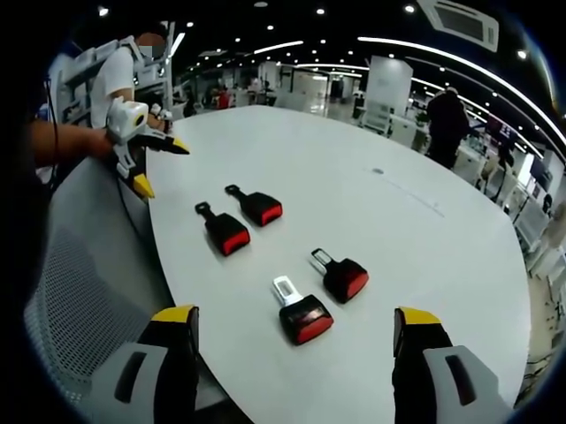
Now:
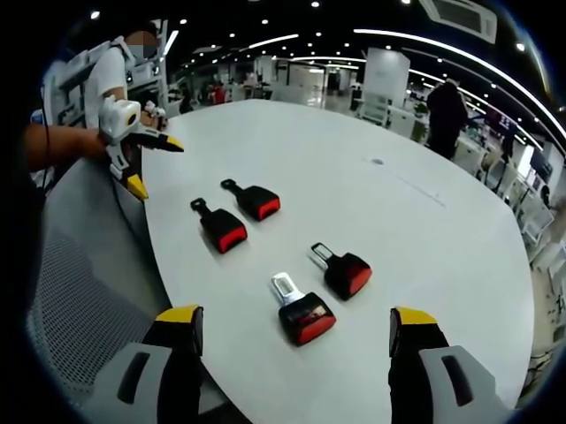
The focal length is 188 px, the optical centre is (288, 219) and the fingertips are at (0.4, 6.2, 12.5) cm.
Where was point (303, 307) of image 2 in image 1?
[302, 308]
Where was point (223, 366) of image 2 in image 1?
[223, 364]
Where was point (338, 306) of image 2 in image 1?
[335, 309]
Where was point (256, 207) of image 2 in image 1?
[259, 212]
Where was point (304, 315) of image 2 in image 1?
[303, 316]
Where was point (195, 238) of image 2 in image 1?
[200, 241]
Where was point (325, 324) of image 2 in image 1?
[323, 325]
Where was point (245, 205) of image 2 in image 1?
[248, 210]
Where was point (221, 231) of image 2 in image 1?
[225, 235]
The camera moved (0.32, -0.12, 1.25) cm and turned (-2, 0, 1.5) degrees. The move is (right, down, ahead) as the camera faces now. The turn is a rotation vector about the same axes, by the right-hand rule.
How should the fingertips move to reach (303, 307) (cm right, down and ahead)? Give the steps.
Match in image 1: (302, 308)
Lens distortion: small
Without the rotation = (302, 308) rotated by (2, 0, -1.5) degrees = (304, 300)
Shift in y = 300 − 307 = -7 px, too small to triangulate
Depth by eye ≈ 18.9 cm
Right of the camera ≈ 1.6 cm
Down from the camera ≈ 9.6 cm
Offset = (right, down, depth) − fingertips = (1.6, 9.6, 18.9) − (0.4, 6.2, 12.5) = (1.2, 3.4, 6.4) cm
Would closing now pinch that exact spot? no
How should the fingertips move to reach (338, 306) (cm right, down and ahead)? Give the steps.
Match in image 1: (335, 309)
Lens distortion: small
Without the rotation = (335, 309) rotated by (2, 0, -1.5) degrees = (336, 300)
Shift in y = 300 − 306 = -6 px, too small to triangulate
Depth by eye ≈ 21.4 cm
Right of the camera ≈ 6.3 cm
Down from the camera ≈ 11.1 cm
Offset = (right, down, depth) − fingertips = (6.3, 11.1, 21.4) − (0.4, 6.2, 12.5) = (5.9, 4.9, 8.9) cm
Would closing now pinch that exact spot? no
